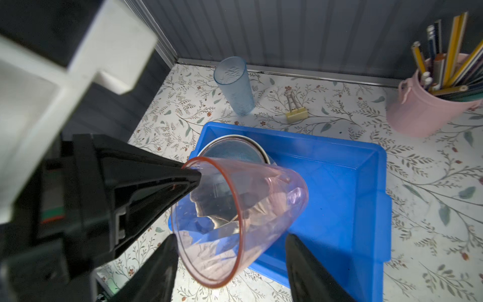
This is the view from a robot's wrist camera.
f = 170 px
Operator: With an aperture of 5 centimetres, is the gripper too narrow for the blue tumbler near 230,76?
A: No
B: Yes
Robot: B: Yes
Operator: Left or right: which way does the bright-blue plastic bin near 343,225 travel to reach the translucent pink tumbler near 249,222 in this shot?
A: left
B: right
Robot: A: left
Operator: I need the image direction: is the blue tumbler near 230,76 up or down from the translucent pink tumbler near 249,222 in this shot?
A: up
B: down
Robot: A: up
